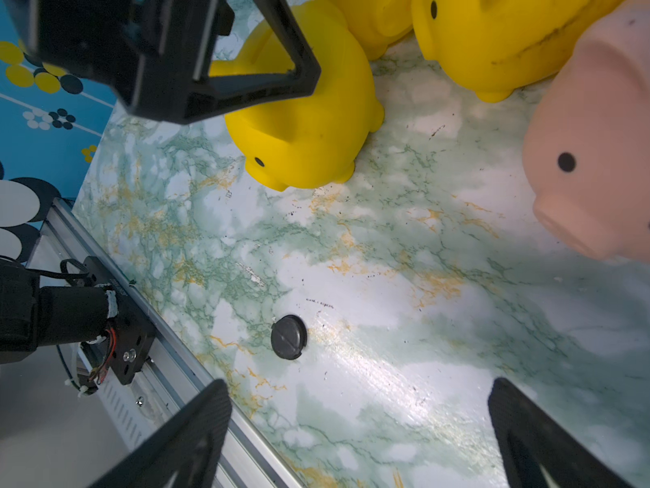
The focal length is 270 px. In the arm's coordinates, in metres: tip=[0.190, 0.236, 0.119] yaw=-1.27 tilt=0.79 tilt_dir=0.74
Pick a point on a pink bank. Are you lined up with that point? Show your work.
Pink bank: at (623, 147)
Going straight down, the gripper lands at: (415, 351)
Offset right in the image ≈ 0.092 m
Offset up in the image ≈ 0.078 m
Image right, in the arm's axes = (cos(yaw), sin(yaw)) = (cos(-1.27), sin(-1.27)) = (0.296, -0.955)
Image up, in the arm's axes = (-sin(yaw), cos(yaw)) = (0.955, 0.296)
Move = offset right × image right + offset up × image up = 0.092 × (0.296, -0.955) + 0.078 × (0.955, 0.296) = (0.102, -0.065) m
Target = tip + move = (0.190, 0.236) + (0.102, -0.065) = (0.292, 0.171) m
Distance to move = √(0.102² + (-0.065)²) = 0.121 m
Lined up (within 0.02 m)? 0.121 ≥ 0.02, so no
